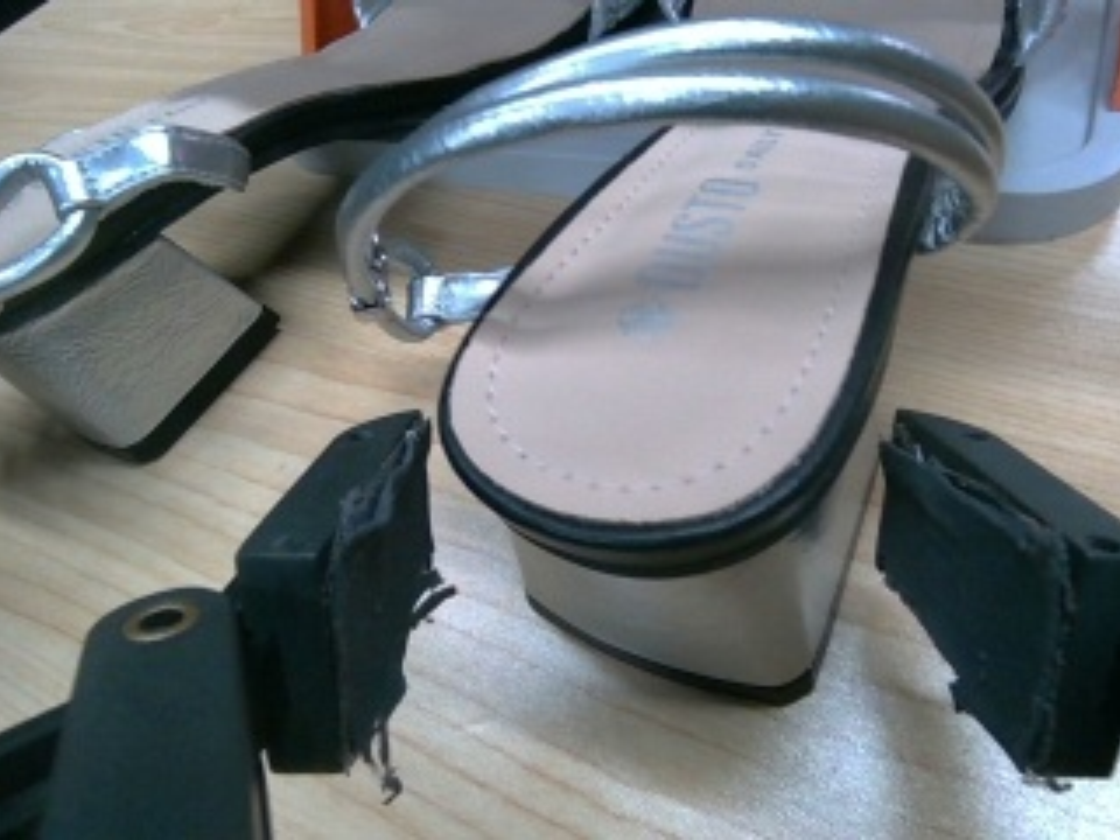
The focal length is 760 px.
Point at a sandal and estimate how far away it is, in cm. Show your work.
Pixel: (656, 428)
Edge pixels: (376, 165), (883, 357)
Size in the image = √((883 − 376)² + (357 − 165)²) = 542 px
True size ≈ 5.9 cm
Depth = focal length × true size / size in the image = 760 × 5.9 / 542 = 8.3 cm
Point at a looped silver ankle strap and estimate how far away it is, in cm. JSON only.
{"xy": [635, 78], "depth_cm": 7.2}
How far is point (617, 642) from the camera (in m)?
0.117
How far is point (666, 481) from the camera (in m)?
0.078
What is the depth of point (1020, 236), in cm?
15.6
